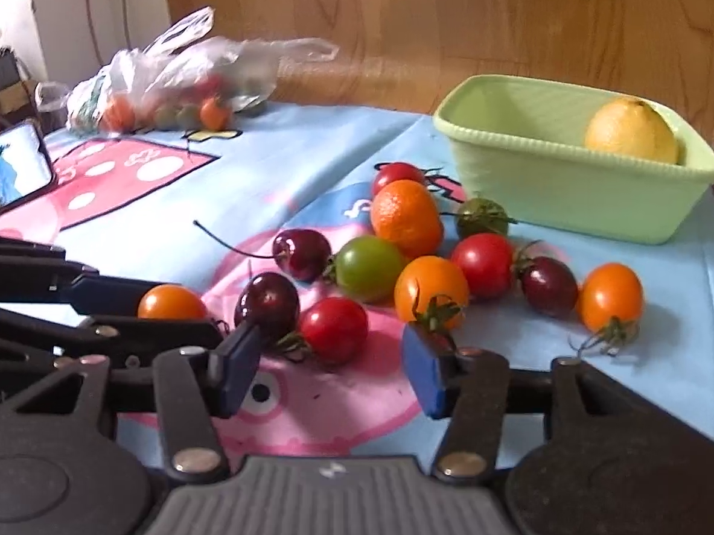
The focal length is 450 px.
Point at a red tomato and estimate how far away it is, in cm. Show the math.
Pixel: (333, 329)
Edges: (318, 301), (356, 357)
Span in pixels = √((356 − 318)² + (357 − 301)²) = 68 px
Real span ≈ 2.6 cm
Depth = focal length × real span / span in pixels = 450 × 2.6 / 68 = 17.2 cm
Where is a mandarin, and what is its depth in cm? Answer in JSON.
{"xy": [406, 218], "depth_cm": 19.9}
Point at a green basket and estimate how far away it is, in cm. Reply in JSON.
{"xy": [570, 199], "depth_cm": 21.3}
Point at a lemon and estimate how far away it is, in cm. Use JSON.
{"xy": [632, 129], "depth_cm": 22.4}
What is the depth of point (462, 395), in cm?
7.6
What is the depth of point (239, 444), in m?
0.140
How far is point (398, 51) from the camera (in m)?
0.445
